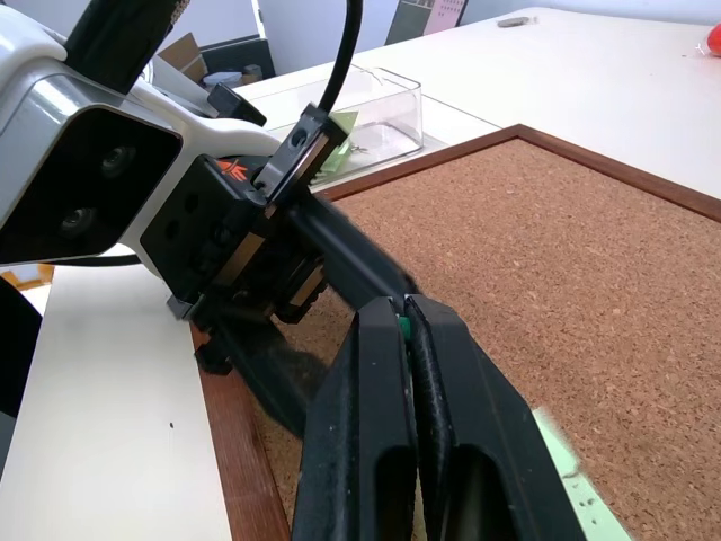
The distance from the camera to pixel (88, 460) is 7 in.
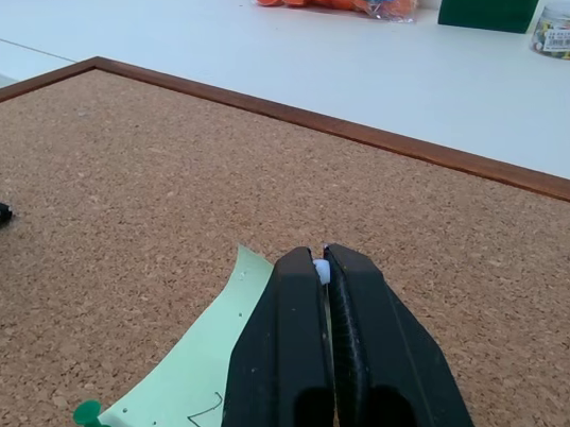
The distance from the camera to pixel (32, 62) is 15 in.
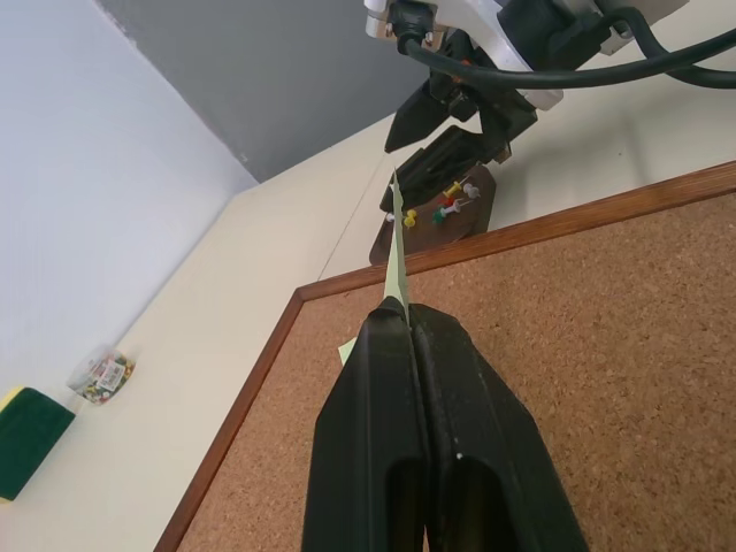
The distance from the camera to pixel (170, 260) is 30 in.
